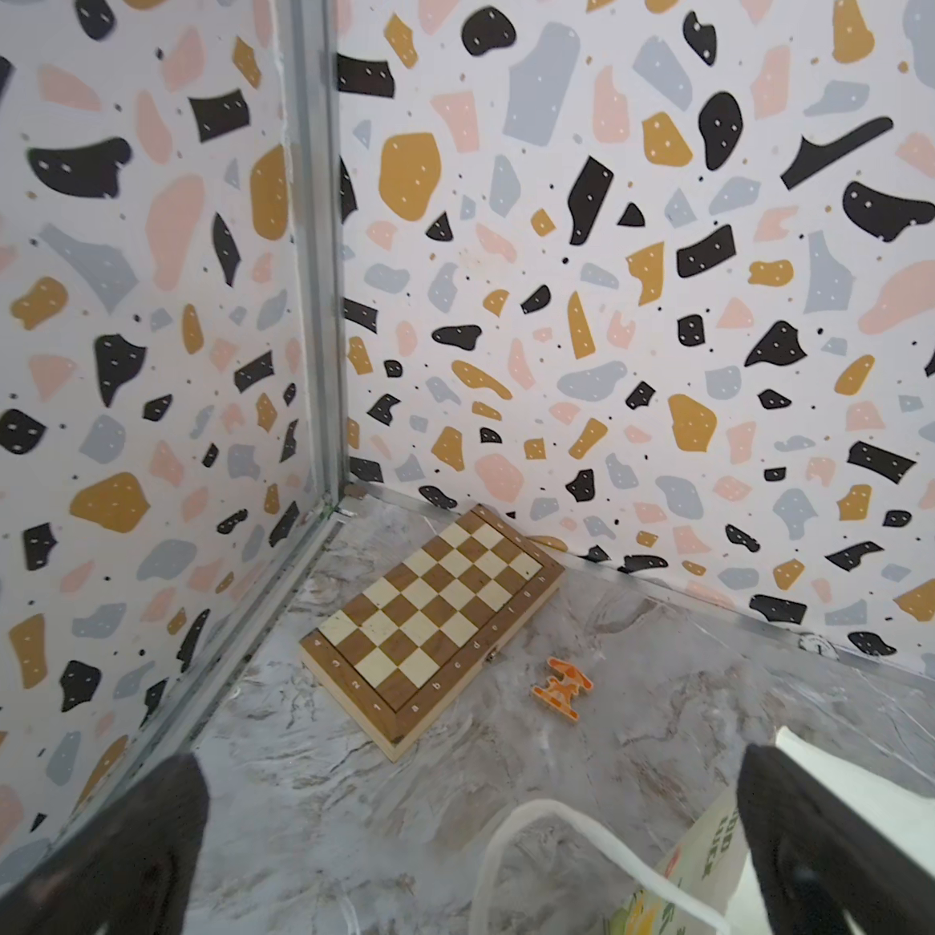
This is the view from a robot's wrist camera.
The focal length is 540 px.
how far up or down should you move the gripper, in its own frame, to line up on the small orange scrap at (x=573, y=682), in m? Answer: Move 0.287 m down.
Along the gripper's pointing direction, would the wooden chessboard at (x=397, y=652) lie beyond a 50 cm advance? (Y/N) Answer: N.
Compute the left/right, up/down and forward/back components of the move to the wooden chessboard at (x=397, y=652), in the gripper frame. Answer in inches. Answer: Move 2.5 in to the left, 9.7 in down and 11.6 in forward.
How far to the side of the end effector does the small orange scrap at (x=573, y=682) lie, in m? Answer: It's 0.094 m to the right.
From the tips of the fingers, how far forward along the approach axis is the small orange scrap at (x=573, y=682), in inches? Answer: 11.9 in along the approach axis.
